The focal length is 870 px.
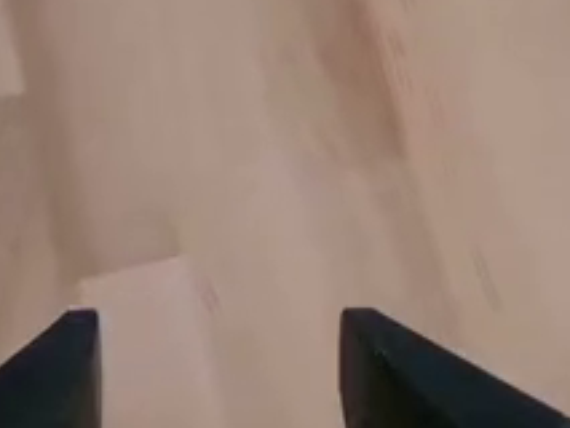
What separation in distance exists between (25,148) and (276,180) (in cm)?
9.9

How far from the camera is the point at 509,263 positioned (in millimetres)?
340

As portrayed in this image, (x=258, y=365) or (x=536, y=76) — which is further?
(x=536, y=76)

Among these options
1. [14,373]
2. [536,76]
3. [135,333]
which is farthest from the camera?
[536,76]

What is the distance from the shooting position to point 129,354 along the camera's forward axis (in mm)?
313

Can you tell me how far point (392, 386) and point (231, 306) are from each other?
0.765 ft

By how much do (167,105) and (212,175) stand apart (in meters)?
0.034

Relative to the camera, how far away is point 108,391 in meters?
0.309

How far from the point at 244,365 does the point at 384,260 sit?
6.5 cm

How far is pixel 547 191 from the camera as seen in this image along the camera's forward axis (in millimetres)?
350

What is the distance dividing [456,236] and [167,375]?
120 mm

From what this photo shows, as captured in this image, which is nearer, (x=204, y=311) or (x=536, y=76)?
(x=204, y=311)

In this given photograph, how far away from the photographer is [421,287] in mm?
334

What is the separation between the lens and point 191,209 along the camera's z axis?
331 millimetres

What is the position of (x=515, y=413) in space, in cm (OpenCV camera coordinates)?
(2.0, 1.7, 8.1)

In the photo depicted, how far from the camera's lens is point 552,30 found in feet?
1.212

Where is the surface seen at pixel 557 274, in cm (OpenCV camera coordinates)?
(9.9, 2.2, 34.2)

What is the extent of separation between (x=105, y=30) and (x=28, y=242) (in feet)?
0.304

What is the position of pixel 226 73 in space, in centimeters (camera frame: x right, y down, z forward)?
(-2.5, -5.6, 34.7)

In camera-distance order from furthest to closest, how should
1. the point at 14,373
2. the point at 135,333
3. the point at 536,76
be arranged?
the point at 536,76
the point at 135,333
the point at 14,373

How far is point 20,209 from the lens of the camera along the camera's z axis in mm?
322

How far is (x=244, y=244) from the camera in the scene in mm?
330
